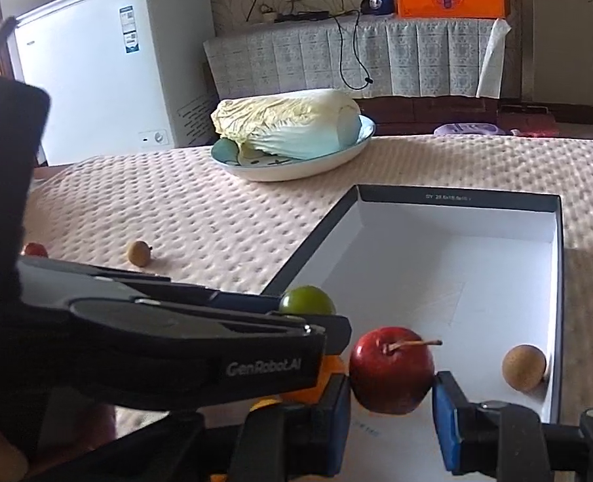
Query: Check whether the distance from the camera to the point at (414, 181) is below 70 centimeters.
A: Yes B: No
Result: A
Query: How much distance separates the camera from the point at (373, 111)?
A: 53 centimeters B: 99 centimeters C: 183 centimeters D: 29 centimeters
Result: C
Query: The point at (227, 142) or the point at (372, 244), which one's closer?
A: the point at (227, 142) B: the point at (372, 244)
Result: B
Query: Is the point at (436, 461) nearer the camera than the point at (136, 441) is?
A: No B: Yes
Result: A
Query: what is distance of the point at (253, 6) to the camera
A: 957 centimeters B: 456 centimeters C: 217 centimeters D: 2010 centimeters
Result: C
